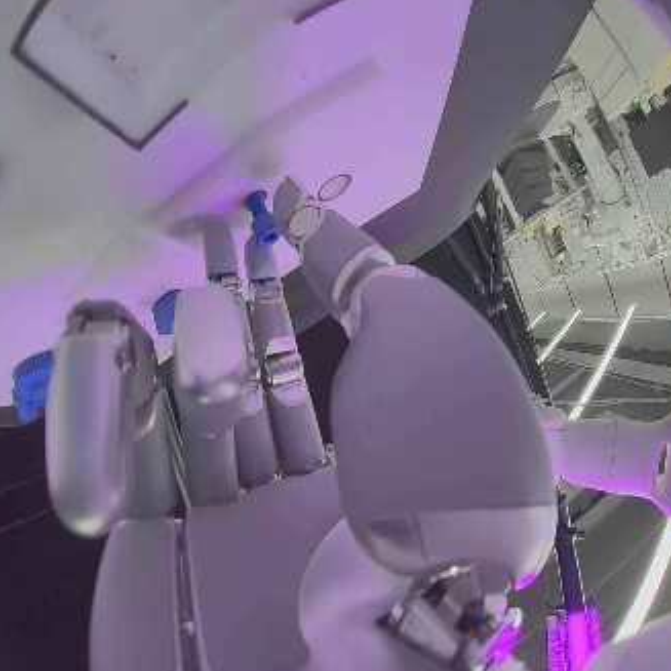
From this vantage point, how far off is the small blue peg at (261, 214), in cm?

12.1 cm

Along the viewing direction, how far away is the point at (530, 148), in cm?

137.6 cm

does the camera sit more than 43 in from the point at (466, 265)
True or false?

false

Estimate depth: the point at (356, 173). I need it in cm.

15.9 cm

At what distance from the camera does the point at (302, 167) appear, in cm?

12.7 cm

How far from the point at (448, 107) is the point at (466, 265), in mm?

572 mm

